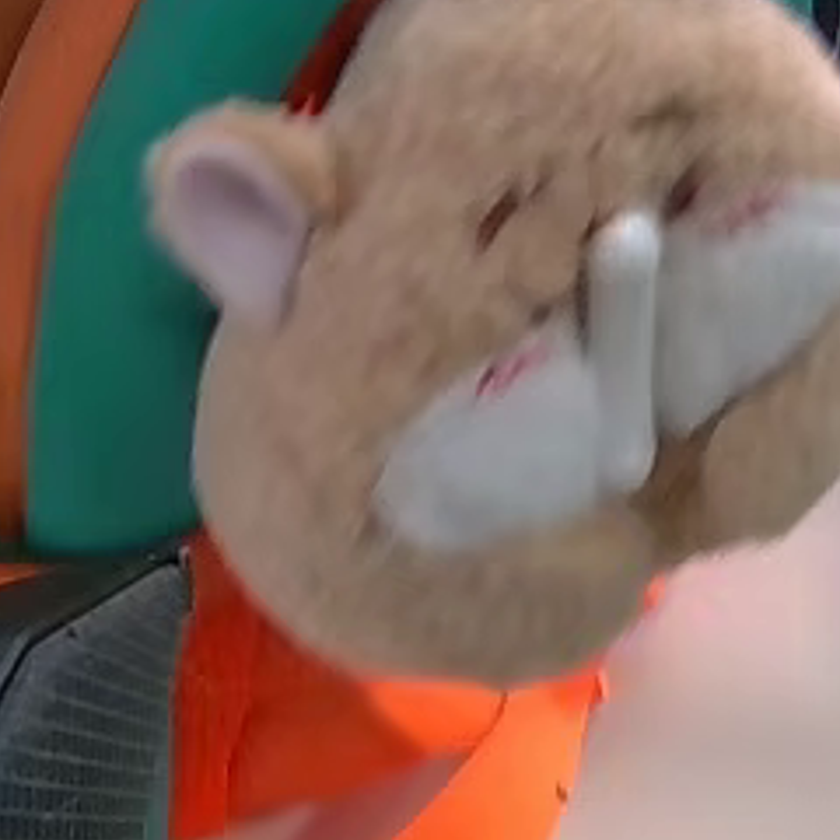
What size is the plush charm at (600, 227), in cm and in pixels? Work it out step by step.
Real size ≈ 7.0 cm
Opposite edges: (199, 501), (830, 71)
Apparent size = √((830 − 199)² + (501 − 71)²) = 764 px
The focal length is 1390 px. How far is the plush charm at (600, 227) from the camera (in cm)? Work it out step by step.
Distance = focal length × real size / apparent size = 1390 × 7.0 / 764 = 12.7 cm
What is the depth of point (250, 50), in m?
0.128
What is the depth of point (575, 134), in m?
0.116
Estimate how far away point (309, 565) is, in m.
0.128
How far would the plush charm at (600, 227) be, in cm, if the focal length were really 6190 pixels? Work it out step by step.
Distance = focal length × real size / apparent size = 6190 × 7.0 / 764 = 56.7 cm
